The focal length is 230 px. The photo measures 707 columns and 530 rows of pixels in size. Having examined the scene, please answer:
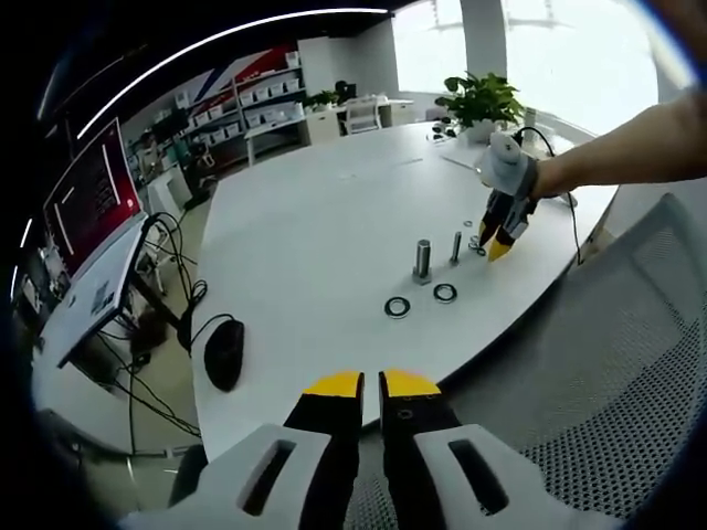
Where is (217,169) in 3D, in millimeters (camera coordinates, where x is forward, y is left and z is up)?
(4184, 3450, 2252)

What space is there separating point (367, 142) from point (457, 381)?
1.018 m

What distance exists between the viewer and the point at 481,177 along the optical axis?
26.8cm

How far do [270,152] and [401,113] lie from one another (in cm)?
289.6

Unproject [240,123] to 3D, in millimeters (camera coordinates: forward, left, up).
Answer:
(3905, 2852, 3236)

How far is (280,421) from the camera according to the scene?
222 mm

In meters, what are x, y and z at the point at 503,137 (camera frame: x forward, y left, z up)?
(0.217, -0.164, 0.158)

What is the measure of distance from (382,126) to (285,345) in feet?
11.711

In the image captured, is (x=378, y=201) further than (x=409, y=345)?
Yes

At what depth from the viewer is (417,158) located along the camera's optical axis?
0.750m

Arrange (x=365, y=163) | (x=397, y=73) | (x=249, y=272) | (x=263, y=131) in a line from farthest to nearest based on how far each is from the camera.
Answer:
(x=397, y=73) → (x=263, y=131) → (x=365, y=163) → (x=249, y=272)

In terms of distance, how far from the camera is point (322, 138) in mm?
2719

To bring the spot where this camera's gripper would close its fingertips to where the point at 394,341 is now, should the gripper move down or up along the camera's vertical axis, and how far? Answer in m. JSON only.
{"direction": "down", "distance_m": 0.044}

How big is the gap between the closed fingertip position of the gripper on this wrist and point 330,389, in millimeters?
35

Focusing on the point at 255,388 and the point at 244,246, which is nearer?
the point at 255,388

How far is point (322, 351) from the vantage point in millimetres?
289

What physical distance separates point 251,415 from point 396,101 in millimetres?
3903

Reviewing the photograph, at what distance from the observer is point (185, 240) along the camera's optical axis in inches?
90.65

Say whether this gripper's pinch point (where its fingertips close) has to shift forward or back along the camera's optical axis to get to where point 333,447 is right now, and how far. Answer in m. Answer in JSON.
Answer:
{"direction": "back", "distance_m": 0.070}

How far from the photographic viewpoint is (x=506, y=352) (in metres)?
0.259

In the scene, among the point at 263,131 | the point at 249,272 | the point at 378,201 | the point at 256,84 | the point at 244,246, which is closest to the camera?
the point at 249,272

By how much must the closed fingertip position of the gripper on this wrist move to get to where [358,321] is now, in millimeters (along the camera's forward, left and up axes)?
(192, 11, -24)

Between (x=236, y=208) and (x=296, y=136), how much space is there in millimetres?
4772

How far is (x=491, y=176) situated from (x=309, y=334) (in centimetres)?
32.2

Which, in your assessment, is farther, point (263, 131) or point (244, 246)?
point (263, 131)

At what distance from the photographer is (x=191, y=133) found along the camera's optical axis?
3.511 metres

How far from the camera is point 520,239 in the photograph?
397 millimetres
